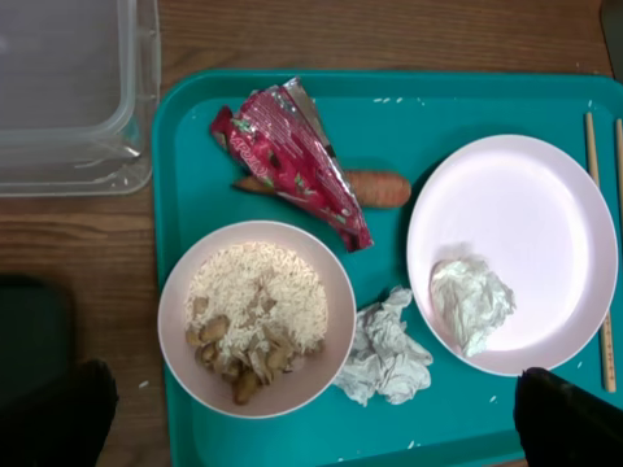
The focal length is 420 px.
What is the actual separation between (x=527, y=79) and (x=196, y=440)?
374 mm

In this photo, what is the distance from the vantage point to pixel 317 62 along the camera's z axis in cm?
32.4

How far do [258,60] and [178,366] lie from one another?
22.2 centimetres

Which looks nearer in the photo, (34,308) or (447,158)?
(34,308)

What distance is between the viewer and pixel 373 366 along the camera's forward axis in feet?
0.946

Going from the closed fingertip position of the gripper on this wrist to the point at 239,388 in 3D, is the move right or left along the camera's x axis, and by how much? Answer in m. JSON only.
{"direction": "left", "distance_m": 0.046}

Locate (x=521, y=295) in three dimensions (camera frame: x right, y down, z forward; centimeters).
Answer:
(17.0, 5.0, 33.8)

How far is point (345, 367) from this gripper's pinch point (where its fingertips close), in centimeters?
19.9

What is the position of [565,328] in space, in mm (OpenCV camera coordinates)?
(208, 78, 339)

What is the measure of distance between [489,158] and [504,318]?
0.125m

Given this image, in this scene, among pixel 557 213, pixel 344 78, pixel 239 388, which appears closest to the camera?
pixel 239 388

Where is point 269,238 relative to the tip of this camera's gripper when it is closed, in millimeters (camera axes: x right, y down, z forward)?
(-28, -31, 182)

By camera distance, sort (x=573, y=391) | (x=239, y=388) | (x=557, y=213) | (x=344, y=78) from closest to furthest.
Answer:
(x=573, y=391) → (x=239, y=388) → (x=344, y=78) → (x=557, y=213)

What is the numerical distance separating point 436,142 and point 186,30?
0.680 ft

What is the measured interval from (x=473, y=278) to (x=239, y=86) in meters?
0.218

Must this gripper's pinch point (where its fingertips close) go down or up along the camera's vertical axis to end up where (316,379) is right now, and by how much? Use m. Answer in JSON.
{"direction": "down", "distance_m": 0.059}

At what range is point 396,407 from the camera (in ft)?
1.040

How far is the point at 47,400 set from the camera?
0.073 meters

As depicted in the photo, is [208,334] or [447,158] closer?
[208,334]

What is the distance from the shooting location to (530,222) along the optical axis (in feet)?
1.127

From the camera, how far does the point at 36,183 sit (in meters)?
0.277

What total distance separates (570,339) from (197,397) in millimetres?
288

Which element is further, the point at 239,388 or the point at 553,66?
the point at 553,66

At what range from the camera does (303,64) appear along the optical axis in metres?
0.322

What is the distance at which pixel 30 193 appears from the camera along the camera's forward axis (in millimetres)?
277

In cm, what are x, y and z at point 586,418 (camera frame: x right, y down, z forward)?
(4.7, 3.2, 7.1)

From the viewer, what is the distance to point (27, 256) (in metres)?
0.277
